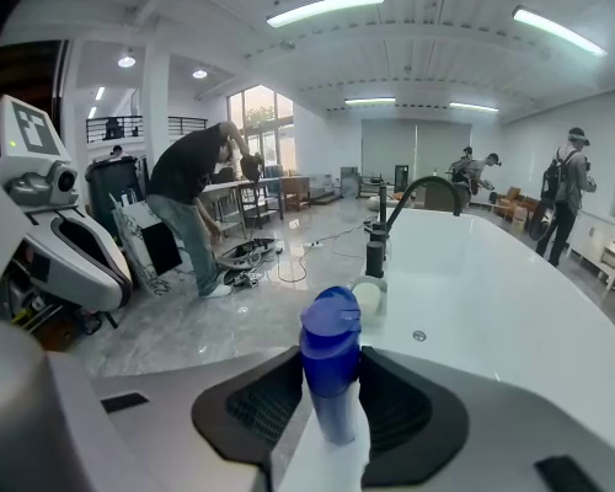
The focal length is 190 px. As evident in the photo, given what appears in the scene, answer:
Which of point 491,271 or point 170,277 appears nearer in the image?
point 491,271

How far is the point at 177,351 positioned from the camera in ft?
3.11

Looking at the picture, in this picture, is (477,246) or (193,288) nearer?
(477,246)

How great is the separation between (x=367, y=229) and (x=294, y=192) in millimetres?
2226

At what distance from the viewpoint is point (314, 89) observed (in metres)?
3.72

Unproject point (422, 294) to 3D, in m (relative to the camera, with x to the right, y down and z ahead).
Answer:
(0.721, 0.306, 1.004)

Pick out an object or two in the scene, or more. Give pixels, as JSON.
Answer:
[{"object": "bottle", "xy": [331, 362]}]

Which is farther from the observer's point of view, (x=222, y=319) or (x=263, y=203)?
(x=263, y=203)

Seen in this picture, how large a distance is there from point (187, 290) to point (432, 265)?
6.794 ft

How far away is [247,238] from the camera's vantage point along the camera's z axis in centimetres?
284.4

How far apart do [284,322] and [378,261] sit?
0.89 metres

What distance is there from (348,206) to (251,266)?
339.5cm

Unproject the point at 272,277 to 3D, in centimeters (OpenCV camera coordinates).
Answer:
(-32.0, 28.1, 166.3)

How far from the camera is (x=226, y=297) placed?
1.46 m

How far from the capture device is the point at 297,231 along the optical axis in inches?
112.59

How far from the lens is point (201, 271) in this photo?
1435 mm

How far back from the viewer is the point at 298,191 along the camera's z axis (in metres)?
4.20

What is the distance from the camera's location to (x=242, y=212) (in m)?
3.01
